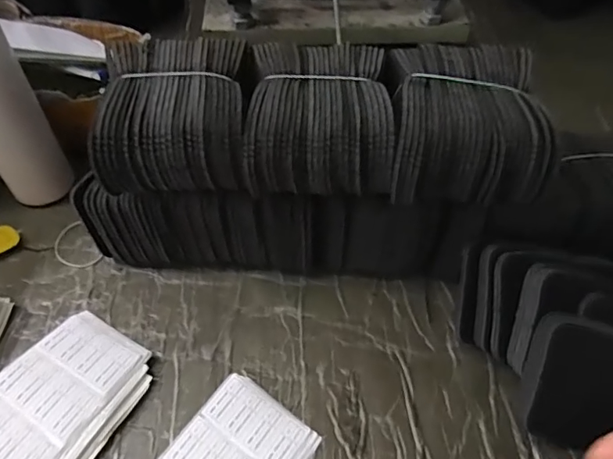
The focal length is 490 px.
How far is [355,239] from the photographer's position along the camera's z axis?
0.443 m

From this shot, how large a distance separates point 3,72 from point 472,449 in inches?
19.89

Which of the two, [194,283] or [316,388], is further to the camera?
[194,283]

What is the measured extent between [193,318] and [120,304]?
72 mm

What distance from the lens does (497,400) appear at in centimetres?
41.1

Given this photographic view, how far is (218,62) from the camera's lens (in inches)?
15.99

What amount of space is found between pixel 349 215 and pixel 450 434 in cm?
19.6

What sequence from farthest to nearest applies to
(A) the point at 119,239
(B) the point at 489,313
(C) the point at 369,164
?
1. (A) the point at 119,239
2. (B) the point at 489,313
3. (C) the point at 369,164

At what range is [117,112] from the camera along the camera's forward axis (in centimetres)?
36.5

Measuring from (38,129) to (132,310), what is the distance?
204mm

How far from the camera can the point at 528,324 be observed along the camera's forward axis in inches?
15.29

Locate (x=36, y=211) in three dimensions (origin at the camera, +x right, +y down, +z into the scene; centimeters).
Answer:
(-29.0, -1.9, 52.6)

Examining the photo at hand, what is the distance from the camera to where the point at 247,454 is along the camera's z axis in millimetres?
381

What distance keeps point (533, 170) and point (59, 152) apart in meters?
0.456

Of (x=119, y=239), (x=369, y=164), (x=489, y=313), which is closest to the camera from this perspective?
(x=369, y=164)

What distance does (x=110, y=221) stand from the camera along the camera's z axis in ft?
1.433

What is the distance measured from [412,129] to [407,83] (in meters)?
0.052

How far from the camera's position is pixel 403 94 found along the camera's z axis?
381mm

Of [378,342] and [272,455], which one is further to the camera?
[378,342]

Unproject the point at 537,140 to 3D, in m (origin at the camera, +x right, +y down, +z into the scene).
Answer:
(0.169, -0.065, 0.359)

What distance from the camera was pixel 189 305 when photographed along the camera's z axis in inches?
18.19

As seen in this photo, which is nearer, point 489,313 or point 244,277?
point 489,313

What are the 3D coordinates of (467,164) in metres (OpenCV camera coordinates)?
(0.121, -0.049, 0.369)
